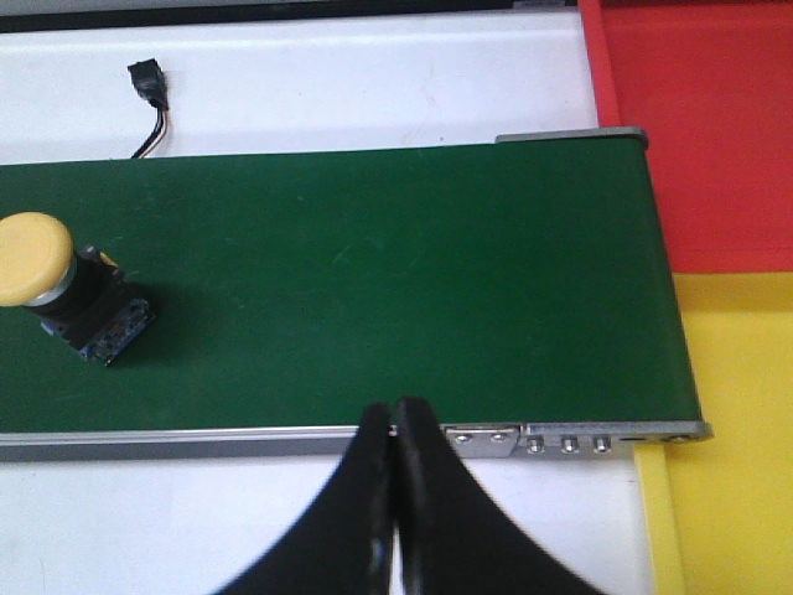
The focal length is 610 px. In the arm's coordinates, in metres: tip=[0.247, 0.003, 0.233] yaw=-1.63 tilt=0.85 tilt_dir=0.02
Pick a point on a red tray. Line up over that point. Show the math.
Red tray: pixel (698, 73)
Going straight down, the gripper lands at: (442, 534)
Gap right in the picture: about 0.188 m
Gap up in the picture: about 0.299 m
Picture right, in the arm's axes = (cos(yaw), sin(yaw)) = (cos(-1.63), sin(-1.63)) = (-0.059, -0.998)
Picture up, in the arm's axes = (-sin(yaw), cos(yaw)) = (0.998, -0.059)
Move = gap right * picture right + gap up * picture up = 0.188 * (-0.059, -0.998) + 0.299 * (0.998, -0.059) = (0.287, -0.205) m
New position = tip + move = (0.247, 0.003) + (0.287, -0.205) = (0.534, -0.202) m
Distance to move = sqrt(0.287^2 + (-0.205)^2) = 0.353 m
Already lined up (within 0.02 m)? 0.353 >= 0.02, so no
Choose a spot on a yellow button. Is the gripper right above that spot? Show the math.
Yellow button: pixel (37, 247)
Going straight down, the gripper lands at: (442, 534)
Gap right in the picture: about -0.143 m
Gap up in the picture: about 0.095 m
Picture right, in the arm's axes = (cos(yaw), sin(yaw)) = (cos(-1.63), sin(-1.63)) = (-0.059, -0.998)
Picture up, in the arm's axes = (-sin(yaw), cos(yaw)) = (0.998, -0.059)
Move = gap right * picture right + gap up * picture up = -0.143 * (-0.059, -0.998) + 0.095 * (0.998, -0.059) = (0.103, 0.137) m
New position = tip + move = (0.247, 0.003) + (0.103, 0.137) = (0.350, 0.140) m
Distance to move = sqrt(0.103^2 + 0.137^2) = 0.171 m
Lined up (within 0.02 m)? 0.171 >= 0.02, so no
